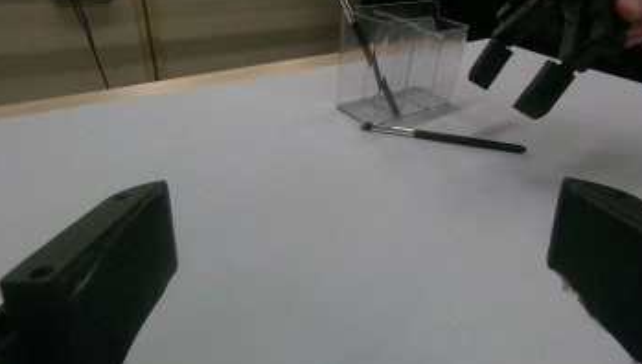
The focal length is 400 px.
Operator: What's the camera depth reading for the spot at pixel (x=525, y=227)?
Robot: Roughly 27.4 centimeters
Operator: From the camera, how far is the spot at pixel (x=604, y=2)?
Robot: Roughly 26.0 centimeters
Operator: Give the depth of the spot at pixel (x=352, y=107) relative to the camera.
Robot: Roughly 39.8 centimeters
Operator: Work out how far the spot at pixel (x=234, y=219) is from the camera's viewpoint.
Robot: Roughly 26.6 centimeters
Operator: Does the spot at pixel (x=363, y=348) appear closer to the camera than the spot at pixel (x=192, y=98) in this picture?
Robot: Yes
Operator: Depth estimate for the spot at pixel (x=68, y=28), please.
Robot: Roughly 122.8 centimeters
